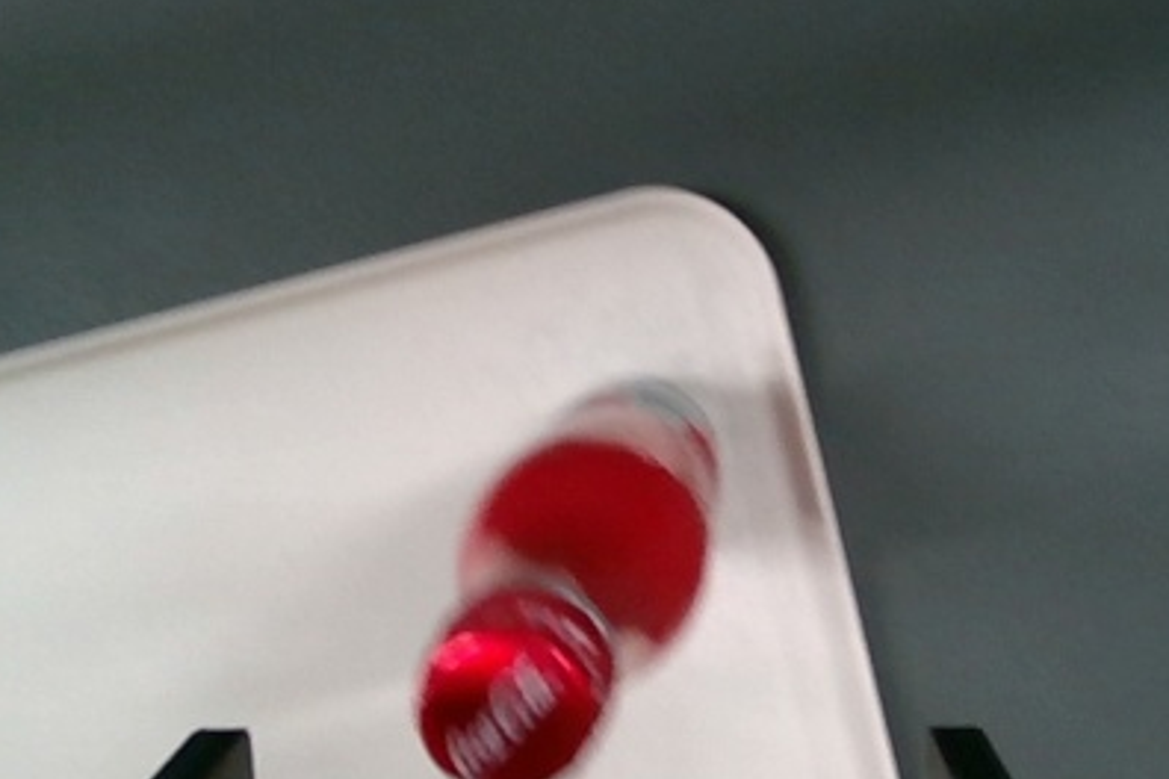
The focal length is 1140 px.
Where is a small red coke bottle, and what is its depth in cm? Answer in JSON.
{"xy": [494, 706], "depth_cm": 19.3}
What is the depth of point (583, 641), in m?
0.198
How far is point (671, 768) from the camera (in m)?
0.345
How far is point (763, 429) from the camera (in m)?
0.333
